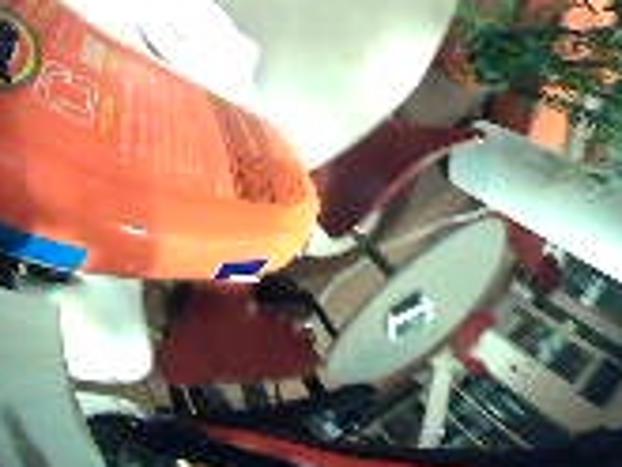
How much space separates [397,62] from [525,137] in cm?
172.5

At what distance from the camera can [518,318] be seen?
16.010 ft

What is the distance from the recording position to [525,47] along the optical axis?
2.381 feet

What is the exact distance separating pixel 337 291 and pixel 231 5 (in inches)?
78.40

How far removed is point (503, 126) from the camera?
167.2 cm

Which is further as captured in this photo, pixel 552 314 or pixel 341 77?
pixel 552 314

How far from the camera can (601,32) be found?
0.545m

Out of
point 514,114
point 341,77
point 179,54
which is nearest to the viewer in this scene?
point 179,54

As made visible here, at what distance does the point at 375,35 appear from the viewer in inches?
14.94

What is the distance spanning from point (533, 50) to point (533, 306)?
18.082 feet

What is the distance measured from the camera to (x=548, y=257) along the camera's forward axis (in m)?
3.956

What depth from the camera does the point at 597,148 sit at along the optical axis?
1984 millimetres

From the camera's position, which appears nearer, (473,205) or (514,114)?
(514,114)

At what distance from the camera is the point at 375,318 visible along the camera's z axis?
3.076ft

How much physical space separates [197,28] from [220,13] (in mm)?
31

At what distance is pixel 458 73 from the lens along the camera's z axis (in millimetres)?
1151

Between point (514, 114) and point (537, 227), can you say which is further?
point (514, 114)

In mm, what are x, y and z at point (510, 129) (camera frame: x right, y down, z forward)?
(1413, -620, 1625)

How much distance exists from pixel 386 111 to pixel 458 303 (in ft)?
3.555

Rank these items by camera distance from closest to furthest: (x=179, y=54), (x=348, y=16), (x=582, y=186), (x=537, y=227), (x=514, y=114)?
(x=179, y=54) → (x=348, y=16) → (x=582, y=186) → (x=537, y=227) → (x=514, y=114)

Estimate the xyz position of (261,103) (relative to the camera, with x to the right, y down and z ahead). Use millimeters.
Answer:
(-78, -185, 395)

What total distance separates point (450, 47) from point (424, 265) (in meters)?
1.108

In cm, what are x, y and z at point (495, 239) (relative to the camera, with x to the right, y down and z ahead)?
(74.8, 8.0, 108.1)
